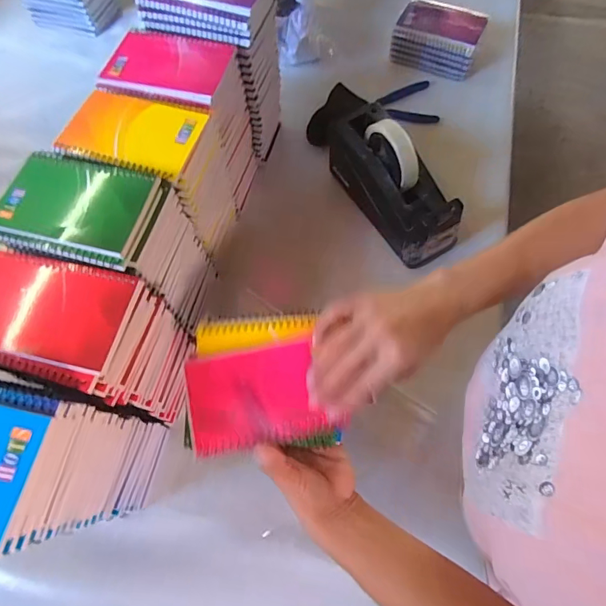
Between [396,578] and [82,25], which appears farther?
[82,25]

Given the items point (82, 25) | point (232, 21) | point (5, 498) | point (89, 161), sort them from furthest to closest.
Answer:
point (82, 25) > point (232, 21) > point (89, 161) > point (5, 498)

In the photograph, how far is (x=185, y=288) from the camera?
0.466 m

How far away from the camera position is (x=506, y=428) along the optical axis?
0.282 m

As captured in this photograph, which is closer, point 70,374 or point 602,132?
point 70,374

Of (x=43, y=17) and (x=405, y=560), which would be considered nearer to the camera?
(x=405, y=560)

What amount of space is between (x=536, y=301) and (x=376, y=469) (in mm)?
294

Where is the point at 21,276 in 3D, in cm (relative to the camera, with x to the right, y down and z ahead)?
(-23.3, -2.2, 35.2)

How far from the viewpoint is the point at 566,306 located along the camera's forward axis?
0.844 ft

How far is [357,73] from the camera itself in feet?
2.267

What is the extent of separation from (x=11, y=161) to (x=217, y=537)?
2.089 feet

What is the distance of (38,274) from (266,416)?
8.76 inches

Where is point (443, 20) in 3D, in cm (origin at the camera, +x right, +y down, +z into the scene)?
(21.8, -43.7, 64.0)

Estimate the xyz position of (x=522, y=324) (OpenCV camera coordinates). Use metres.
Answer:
(0.150, 0.015, 0.286)

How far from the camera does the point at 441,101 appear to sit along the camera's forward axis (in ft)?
2.158

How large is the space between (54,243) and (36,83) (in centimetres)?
54.3

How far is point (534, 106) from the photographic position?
5.272ft

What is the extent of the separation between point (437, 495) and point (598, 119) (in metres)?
1.760

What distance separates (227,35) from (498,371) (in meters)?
0.425

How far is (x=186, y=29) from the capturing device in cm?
45.4

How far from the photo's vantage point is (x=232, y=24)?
16.99 inches

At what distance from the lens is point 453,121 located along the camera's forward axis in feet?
2.119

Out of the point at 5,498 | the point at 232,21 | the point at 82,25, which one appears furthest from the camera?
the point at 82,25
